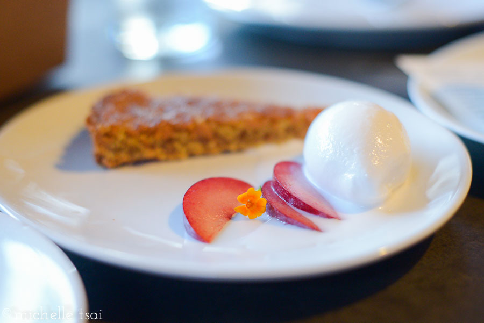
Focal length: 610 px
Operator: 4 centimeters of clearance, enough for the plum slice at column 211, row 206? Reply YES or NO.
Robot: YES.
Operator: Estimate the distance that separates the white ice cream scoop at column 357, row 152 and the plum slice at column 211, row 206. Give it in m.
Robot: 0.067 meters.
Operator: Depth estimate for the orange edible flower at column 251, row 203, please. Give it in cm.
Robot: 26.0 centimeters.
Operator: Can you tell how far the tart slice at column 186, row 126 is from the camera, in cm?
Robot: 31.5 centimeters.
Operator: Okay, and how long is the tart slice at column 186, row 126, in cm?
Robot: 11.7 centimeters.
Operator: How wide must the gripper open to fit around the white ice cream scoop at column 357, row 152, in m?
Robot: 0.048 meters.
